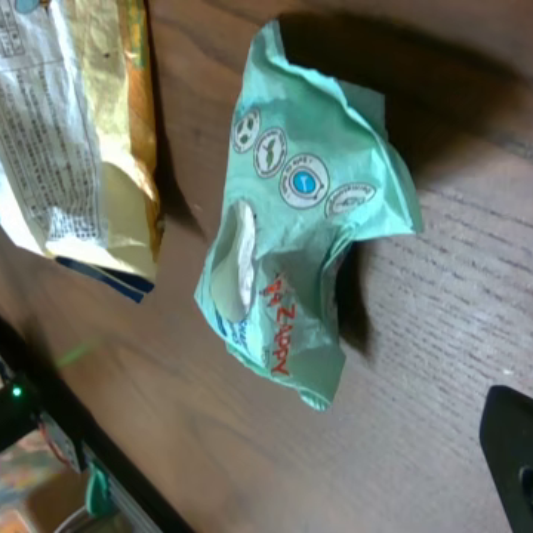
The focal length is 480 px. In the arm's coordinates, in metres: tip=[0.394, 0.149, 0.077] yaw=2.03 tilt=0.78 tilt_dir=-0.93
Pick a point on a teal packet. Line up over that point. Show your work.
Teal packet: pixel (320, 194)
Spot straight below the gripper: (423, 269)
Offset right in the picture ≈ -0.019 m
Offset up in the picture ≈ 0.029 m
Picture right, in the arm's axes = (cos(yaw), sin(yaw)) = (cos(2.03), sin(2.03)) = (-0.443, 0.896)
Picture up, in the arm's axes = (-sin(yaw), cos(yaw)) = (-0.896, -0.443)
Move = offset right * picture right + offset up * picture up = -0.019 * (-0.443, 0.896) + 0.029 * (-0.896, -0.443) = (-0.018, -0.030) m
New position = tip + move = (0.394, 0.149) + (-0.018, -0.030) = (0.376, 0.119) m
Distance to move = sqrt((-0.018)^2 + (-0.030)^2) = 0.035 m
Lined up before moving (within 0.02 m)? 0.035 >= 0.02, so no
